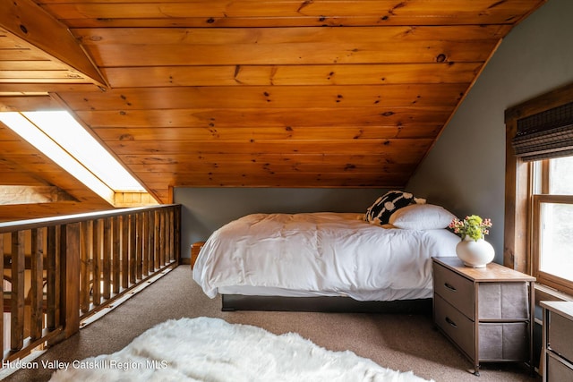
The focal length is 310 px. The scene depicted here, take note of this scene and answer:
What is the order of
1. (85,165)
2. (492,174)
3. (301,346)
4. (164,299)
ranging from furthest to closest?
(85,165) → (164,299) → (492,174) → (301,346)

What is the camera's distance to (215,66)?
96.1 inches

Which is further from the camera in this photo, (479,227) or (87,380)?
(479,227)

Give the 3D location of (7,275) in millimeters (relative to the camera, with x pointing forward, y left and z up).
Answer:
(4062, 3694, -1115)

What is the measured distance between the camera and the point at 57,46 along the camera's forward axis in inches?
80.7

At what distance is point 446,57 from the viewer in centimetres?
235

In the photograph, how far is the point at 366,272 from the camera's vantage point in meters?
2.17

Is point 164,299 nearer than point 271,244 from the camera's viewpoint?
No

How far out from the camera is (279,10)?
2016mm

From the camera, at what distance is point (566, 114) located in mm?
1595

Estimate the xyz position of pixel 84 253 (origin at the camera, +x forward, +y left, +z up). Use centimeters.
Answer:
(247, 163, -50)

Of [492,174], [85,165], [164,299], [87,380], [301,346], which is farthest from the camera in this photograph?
[85,165]

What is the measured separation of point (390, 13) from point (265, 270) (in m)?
1.96

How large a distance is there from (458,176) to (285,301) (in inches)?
73.8

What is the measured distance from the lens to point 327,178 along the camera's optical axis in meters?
3.87

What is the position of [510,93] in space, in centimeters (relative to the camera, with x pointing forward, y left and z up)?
(207, -152, 66)

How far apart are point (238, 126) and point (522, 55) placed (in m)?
2.26

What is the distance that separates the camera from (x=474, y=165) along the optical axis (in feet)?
8.15

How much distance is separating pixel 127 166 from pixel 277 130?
191 cm

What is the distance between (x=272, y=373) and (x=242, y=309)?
877mm

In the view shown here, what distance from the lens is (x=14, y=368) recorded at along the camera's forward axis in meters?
1.63

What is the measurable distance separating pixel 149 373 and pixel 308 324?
1.06m

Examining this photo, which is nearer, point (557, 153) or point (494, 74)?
point (557, 153)
